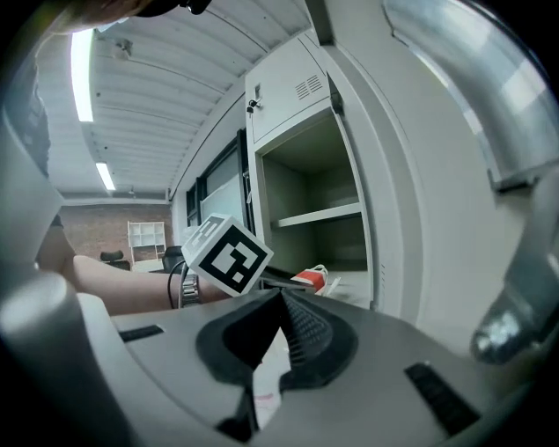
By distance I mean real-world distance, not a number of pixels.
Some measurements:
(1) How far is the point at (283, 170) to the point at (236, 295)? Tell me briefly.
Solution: 487 mm
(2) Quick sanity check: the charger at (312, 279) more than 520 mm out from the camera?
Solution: No
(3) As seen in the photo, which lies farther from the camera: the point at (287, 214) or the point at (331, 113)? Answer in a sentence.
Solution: The point at (287, 214), it's more distant.
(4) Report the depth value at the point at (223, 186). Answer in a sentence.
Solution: I'd say 2051 mm.
